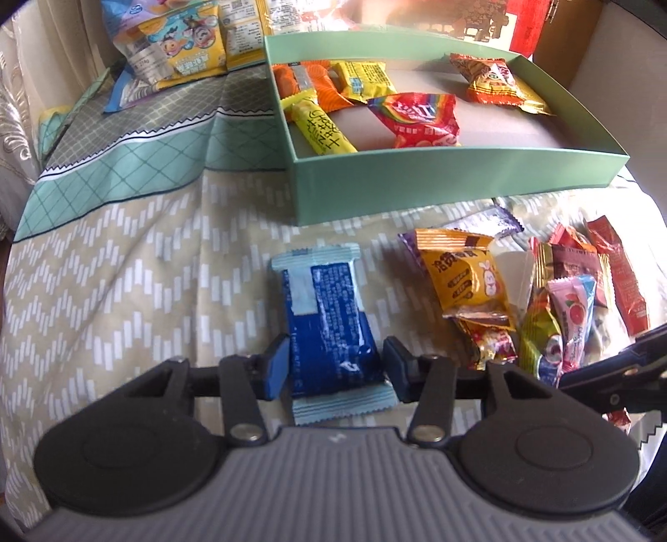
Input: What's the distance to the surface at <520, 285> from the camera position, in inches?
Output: 6.6 in
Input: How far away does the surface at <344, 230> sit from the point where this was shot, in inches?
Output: 8.1 in
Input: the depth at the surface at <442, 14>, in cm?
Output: 39.6 cm
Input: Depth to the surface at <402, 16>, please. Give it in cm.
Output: 39.2 cm
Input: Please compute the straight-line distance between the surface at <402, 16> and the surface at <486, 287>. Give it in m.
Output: 0.498 m
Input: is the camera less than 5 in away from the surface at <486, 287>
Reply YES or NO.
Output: NO
